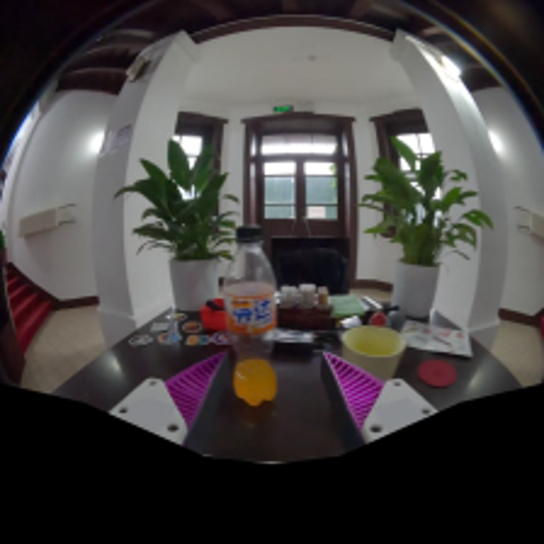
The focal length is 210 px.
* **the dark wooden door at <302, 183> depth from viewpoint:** 329cm
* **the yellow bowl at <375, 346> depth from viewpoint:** 29cm
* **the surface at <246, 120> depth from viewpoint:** 286cm
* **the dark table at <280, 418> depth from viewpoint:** 23cm
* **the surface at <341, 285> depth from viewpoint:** 95cm
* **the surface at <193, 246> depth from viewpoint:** 59cm
